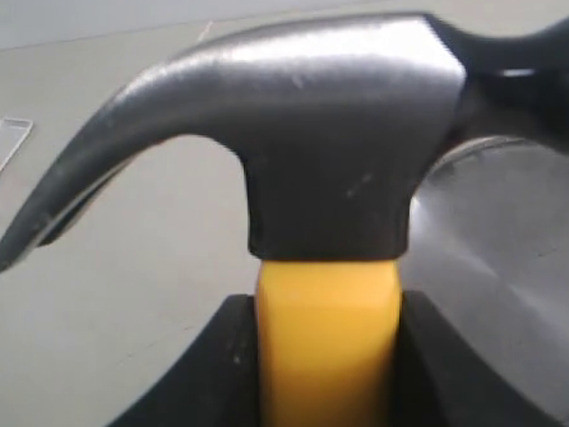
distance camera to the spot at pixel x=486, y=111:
9 cm
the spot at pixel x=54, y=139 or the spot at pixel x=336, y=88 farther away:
the spot at pixel x=54, y=139
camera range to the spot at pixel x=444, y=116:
9 cm
